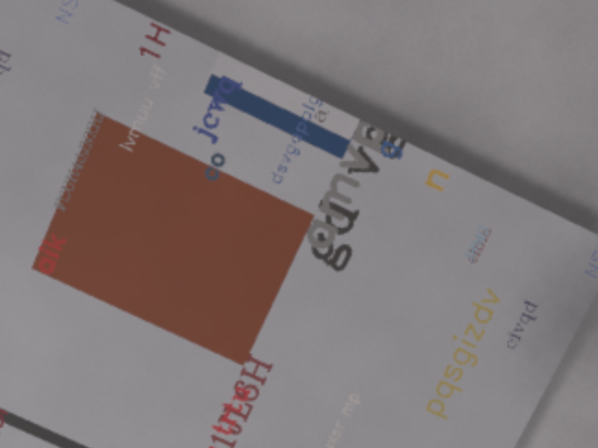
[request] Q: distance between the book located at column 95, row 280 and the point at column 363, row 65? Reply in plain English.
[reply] They're about 9.3 cm apart.
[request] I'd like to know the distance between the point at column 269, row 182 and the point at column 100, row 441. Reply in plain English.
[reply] That's roughly 8.5 cm.
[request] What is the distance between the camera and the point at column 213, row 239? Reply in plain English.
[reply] Roughly 23.0 cm from the viewpoint.
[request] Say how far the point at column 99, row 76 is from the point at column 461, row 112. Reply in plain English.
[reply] Just about 9.7 cm.
